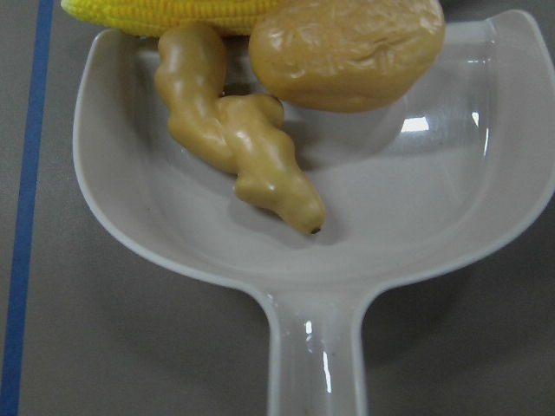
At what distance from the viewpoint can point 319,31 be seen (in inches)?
7.17

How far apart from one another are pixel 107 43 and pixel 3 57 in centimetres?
9.2

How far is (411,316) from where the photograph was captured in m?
0.197

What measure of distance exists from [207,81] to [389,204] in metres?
0.114

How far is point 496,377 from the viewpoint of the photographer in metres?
0.186

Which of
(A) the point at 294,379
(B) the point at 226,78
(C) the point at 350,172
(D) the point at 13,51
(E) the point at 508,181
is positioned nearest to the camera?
(A) the point at 294,379

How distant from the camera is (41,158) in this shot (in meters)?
0.237

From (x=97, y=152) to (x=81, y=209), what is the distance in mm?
45

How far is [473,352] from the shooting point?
19.0cm

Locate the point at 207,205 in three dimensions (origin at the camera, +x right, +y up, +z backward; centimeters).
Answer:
(-3.8, 0.2, -22.0)

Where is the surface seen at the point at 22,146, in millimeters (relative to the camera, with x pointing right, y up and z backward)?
(-153, 38, -241)

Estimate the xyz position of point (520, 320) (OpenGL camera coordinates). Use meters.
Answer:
(0.116, -0.053, -0.193)

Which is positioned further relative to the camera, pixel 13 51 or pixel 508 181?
pixel 13 51

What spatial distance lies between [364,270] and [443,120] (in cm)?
9.7

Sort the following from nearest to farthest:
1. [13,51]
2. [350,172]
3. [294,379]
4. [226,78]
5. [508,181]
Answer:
1. [294,379]
2. [508,181]
3. [350,172]
4. [226,78]
5. [13,51]

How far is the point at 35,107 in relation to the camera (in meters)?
0.248

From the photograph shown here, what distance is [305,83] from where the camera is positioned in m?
0.189

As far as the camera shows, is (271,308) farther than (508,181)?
No

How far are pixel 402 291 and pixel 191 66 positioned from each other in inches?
6.16

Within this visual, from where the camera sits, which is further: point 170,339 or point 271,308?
point 170,339

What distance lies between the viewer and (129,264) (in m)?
0.215

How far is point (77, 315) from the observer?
0.686ft

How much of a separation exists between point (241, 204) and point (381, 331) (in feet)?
0.316
